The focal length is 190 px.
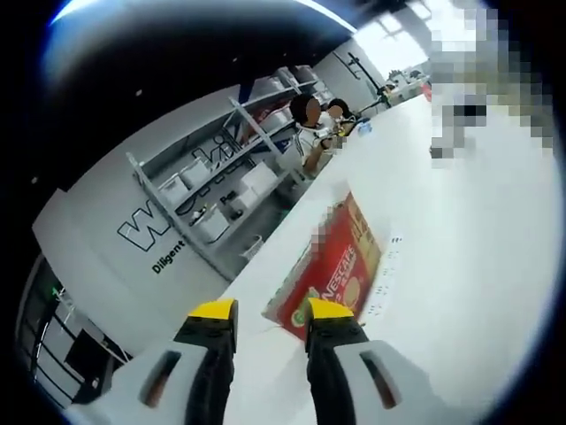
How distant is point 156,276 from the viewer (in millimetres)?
1847

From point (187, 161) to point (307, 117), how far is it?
5.661 ft

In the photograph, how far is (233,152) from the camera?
8.905 ft

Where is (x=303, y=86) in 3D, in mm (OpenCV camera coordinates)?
(580, -2790, 3334)

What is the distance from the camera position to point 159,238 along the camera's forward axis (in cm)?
195.4

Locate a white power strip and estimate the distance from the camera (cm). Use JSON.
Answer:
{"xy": [386, 270], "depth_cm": 31.4}

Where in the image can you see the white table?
(460, 247)

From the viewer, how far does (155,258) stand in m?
1.880

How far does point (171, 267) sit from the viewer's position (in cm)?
197.8

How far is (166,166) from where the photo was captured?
2075mm

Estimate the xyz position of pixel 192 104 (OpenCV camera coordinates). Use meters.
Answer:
(-1.376, -1.799, 2.419)

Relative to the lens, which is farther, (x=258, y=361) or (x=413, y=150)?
(x=413, y=150)

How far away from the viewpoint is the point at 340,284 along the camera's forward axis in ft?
0.855

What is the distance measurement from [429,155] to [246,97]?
11.471 feet

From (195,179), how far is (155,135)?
1148 mm

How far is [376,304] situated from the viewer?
272mm

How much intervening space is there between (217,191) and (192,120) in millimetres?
1224

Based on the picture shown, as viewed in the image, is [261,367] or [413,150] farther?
[413,150]

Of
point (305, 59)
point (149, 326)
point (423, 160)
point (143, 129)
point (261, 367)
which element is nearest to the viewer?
point (261, 367)

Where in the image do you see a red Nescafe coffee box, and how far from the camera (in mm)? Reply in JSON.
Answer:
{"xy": [334, 271], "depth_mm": 256}
